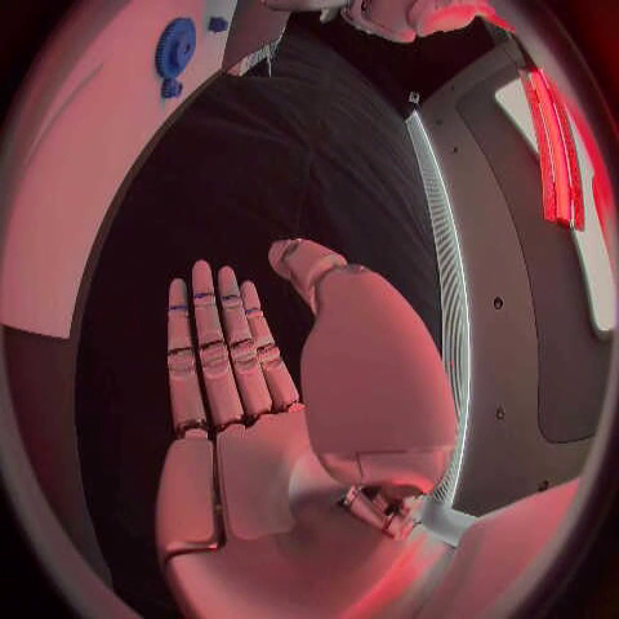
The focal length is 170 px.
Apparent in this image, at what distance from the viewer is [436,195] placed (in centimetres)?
123.3

